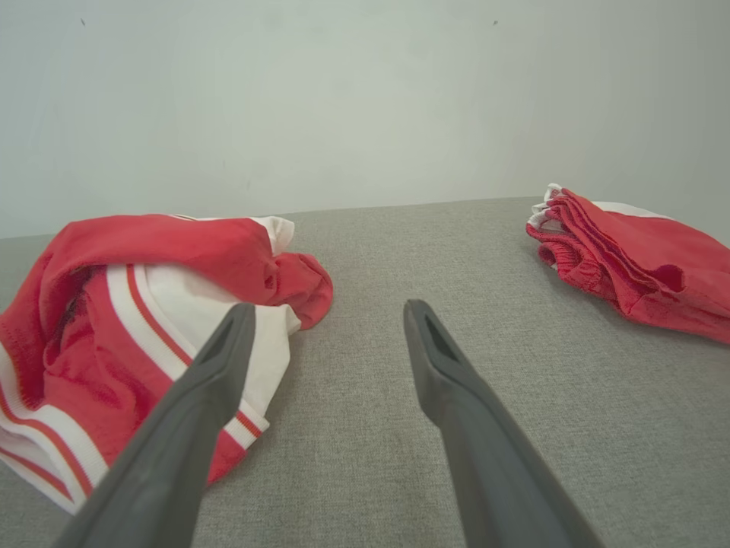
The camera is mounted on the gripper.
nearer item, the point at x=79, y=192 vs the garment at x=150, y=330 = garment at x=150, y=330
